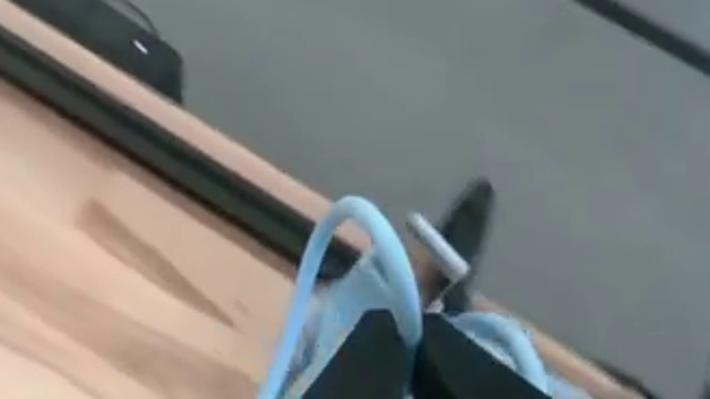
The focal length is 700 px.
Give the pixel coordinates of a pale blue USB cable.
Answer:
[342, 270]

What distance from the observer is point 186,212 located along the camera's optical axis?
0.367m

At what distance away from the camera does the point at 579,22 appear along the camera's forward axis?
1.628 meters

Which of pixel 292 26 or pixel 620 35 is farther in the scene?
pixel 620 35

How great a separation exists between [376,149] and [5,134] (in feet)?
3.346

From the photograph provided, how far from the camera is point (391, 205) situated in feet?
4.306

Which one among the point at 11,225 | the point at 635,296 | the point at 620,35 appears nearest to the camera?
the point at 11,225

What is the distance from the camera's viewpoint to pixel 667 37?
1667 millimetres

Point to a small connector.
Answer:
(443, 270)

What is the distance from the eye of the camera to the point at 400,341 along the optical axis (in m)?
0.093

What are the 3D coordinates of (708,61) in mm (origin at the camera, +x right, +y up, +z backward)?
(824, 321, -1659)

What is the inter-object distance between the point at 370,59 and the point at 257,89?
248 millimetres

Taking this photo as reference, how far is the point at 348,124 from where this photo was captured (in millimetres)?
1373

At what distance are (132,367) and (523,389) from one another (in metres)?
0.284

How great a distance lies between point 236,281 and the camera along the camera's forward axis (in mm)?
355

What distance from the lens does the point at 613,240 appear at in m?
1.382

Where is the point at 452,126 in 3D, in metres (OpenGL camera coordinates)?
(0.194, 0.147, -1.423)

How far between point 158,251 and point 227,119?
993mm

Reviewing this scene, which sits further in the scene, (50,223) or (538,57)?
(538,57)
